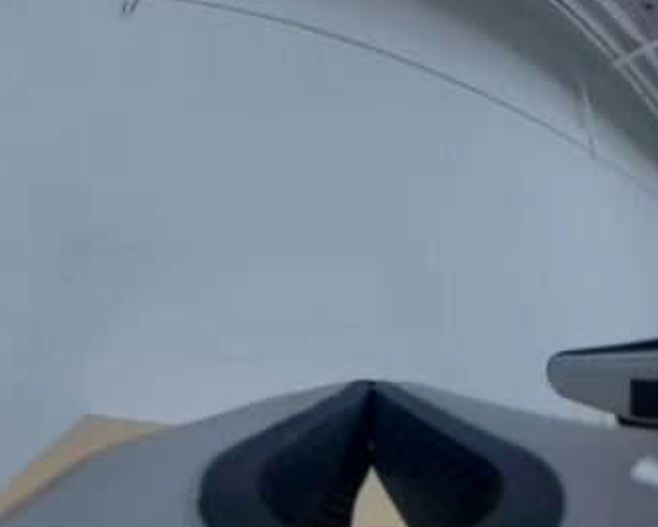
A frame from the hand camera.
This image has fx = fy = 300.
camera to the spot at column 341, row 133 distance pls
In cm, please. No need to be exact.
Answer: Maybe 91 cm.
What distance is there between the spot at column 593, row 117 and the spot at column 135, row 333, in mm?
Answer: Roughly 2738 mm.
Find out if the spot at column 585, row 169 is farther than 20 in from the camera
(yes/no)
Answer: yes
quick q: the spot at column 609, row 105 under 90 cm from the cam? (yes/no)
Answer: no
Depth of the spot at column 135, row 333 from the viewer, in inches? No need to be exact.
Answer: It's 27 in away.
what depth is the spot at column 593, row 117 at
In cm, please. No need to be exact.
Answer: The camera is 149 cm from the spot at column 593, row 117.
